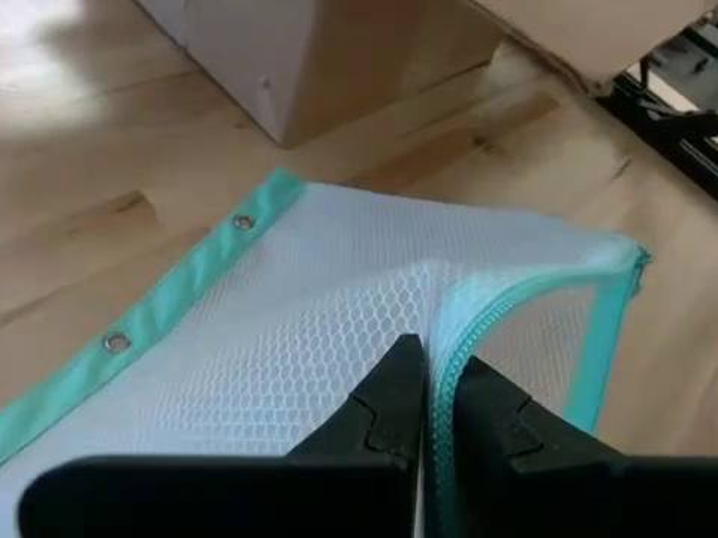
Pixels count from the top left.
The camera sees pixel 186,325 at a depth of 0.265 m.
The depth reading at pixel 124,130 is 0.332 m.
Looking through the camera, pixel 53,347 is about 0.244 m away.
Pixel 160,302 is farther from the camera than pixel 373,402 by 0.199 m.
